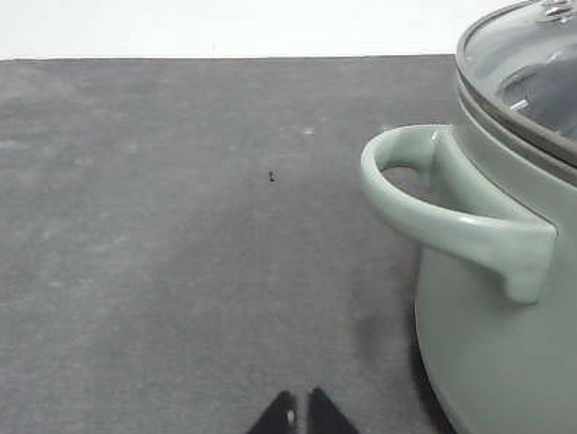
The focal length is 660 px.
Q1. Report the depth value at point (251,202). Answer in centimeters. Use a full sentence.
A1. Point (251,202) has a depth from the camera of 44.8cm.

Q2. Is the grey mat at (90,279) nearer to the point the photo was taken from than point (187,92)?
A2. yes

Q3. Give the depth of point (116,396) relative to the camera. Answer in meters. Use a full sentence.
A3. The depth of point (116,396) is 0.294m.

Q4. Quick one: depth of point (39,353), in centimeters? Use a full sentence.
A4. Measured from the camera, point (39,353) is 32.1cm away.

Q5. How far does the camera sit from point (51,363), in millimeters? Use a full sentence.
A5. From where the picture was taken, point (51,363) is about 315mm away.

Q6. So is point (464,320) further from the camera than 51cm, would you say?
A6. no

